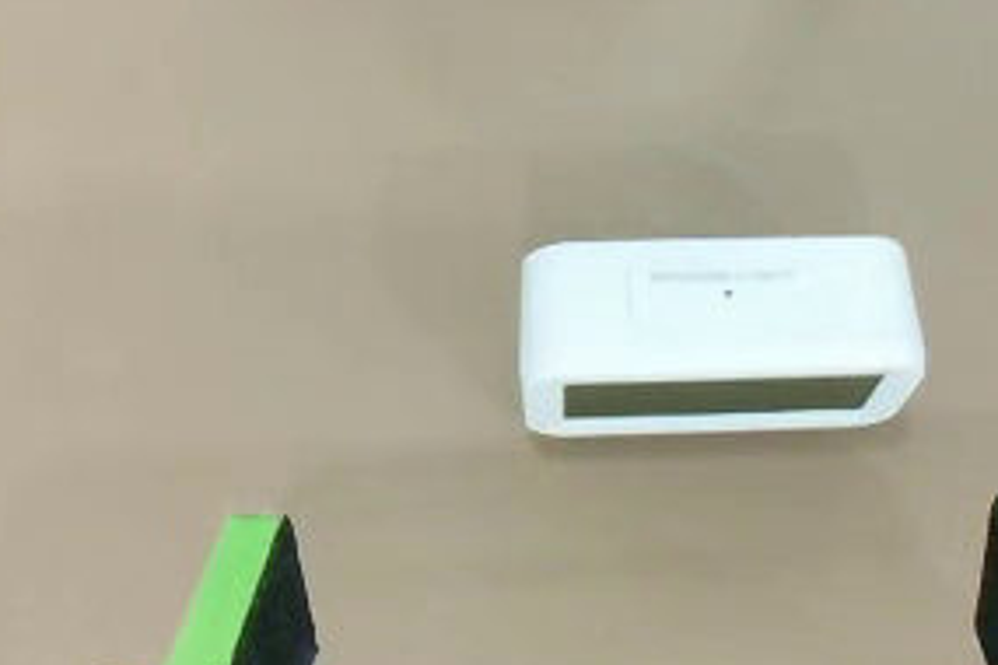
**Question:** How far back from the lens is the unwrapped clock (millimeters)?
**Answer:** Approximately 409 millimetres.

